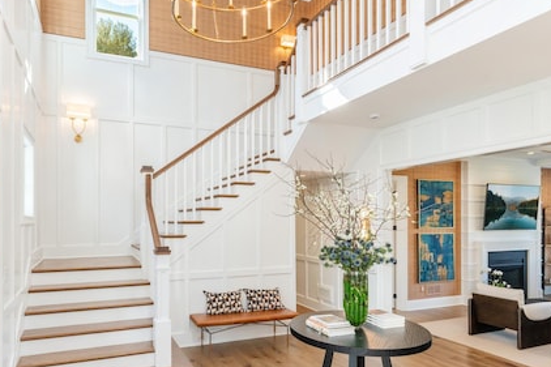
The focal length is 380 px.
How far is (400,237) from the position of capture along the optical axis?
22.1 feet

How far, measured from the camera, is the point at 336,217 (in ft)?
19.3

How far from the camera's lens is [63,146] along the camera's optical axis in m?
5.20

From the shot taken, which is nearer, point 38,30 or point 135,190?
point 38,30

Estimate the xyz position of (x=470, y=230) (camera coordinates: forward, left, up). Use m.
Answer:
(7.33, -3.51, -0.89)

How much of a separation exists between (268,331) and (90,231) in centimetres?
295

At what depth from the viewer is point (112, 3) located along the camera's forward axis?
5854mm

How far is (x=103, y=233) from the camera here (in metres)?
5.37

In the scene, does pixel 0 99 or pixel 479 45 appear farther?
pixel 479 45

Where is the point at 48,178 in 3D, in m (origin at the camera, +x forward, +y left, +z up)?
(5.06, 3.20, 0.08)

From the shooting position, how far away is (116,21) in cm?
586

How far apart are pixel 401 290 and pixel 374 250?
4.00 m

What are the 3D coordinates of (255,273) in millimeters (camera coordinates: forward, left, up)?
(5307, 304, -1287)

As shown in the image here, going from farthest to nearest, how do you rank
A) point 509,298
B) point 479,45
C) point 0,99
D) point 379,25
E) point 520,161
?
point 520,161, point 509,298, point 379,25, point 479,45, point 0,99

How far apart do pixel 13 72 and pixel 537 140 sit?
495 cm

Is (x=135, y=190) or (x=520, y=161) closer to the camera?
(x=135, y=190)

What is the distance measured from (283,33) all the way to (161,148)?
10.2 feet

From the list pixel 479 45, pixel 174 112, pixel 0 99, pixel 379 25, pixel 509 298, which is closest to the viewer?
pixel 0 99

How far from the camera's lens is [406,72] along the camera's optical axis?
12.8 ft

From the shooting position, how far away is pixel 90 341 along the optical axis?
135 inches

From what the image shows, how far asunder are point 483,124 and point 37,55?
541cm

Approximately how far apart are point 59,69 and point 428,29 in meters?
4.74

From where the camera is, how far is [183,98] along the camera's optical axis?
6146 mm
